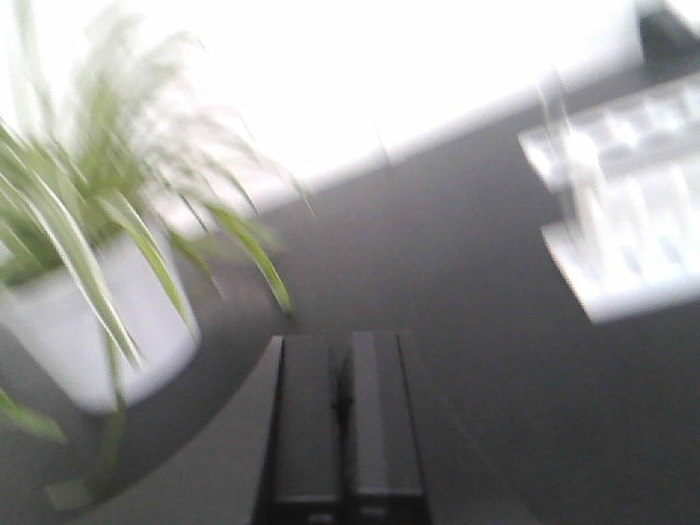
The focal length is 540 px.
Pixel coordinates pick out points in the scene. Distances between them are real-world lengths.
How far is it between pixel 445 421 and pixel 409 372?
1.5cm

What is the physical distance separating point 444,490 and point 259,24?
83.6cm

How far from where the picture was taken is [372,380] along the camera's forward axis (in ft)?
0.321

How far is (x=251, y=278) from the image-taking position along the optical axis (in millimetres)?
679

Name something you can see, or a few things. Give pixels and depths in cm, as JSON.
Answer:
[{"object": "white pot", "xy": [66, 337], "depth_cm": 46.2}]

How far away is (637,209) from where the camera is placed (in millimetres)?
386

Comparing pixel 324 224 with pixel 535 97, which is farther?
pixel 535 97

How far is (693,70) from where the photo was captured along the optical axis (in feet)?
2.518

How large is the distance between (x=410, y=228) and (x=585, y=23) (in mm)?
491

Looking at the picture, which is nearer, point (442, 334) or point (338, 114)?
point (442, 334)

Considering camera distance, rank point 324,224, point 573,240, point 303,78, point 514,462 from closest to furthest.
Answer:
1. point 514,462
2. point 573,240
3. point 324,224
4. point 303,78

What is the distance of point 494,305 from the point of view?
17.42 inches

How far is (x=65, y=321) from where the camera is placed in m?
0.454

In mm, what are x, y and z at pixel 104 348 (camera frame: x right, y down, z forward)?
(-206, 96, 472)

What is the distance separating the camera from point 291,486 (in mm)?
79

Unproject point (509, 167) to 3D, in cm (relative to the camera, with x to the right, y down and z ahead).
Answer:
(22.4, -9.4, 71.3)

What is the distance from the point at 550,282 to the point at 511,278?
3.5cm

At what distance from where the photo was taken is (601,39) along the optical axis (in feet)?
2.841
